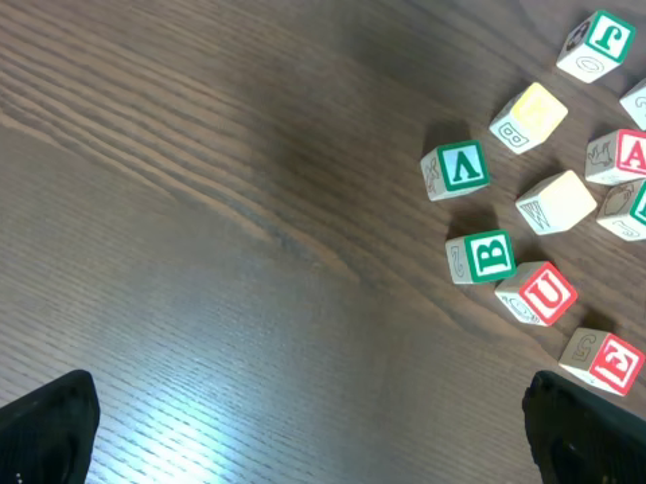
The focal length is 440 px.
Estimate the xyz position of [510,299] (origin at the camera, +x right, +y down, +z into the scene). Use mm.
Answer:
(124, 38, 292)

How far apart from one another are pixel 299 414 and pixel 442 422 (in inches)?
3.77

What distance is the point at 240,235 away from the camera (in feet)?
0.950

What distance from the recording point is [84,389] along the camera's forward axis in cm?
8.9

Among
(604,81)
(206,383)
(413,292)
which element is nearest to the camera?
(206,383)

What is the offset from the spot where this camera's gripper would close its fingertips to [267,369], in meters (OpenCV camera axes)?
(-0.032, 0.049, 0.189)

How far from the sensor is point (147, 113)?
0.951 feet

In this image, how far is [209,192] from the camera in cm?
29.0

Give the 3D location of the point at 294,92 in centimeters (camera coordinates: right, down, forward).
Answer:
(-2.0, -10.4, 30.3)

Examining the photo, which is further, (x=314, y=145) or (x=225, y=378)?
(x=314, y=145)

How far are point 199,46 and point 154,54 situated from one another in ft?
0.104

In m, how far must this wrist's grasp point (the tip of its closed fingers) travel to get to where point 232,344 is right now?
0.198

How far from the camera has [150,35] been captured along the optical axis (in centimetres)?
29.5

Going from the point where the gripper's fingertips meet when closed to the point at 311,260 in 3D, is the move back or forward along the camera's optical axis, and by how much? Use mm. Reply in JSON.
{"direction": "forward", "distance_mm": 198}

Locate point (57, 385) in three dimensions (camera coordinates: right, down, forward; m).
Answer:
(-0.052, 0.028, 0.082)

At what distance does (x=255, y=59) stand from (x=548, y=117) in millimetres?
200

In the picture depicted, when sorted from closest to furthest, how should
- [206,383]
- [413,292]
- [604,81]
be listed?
[206,383] → [413,292] → [604,81]

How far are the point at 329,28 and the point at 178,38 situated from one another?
0.106m

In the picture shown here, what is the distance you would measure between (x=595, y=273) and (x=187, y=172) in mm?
294

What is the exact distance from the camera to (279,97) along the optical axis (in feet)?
0.989

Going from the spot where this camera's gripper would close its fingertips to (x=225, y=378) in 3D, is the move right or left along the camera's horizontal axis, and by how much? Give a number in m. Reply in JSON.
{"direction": "left", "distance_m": 0.059}

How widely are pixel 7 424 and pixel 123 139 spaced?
9.98 inches

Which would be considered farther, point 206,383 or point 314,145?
point 314,145

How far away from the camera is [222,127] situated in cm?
29.5

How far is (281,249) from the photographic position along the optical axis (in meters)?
0.292

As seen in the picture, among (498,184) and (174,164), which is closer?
(174,164)

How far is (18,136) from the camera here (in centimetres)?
27.8
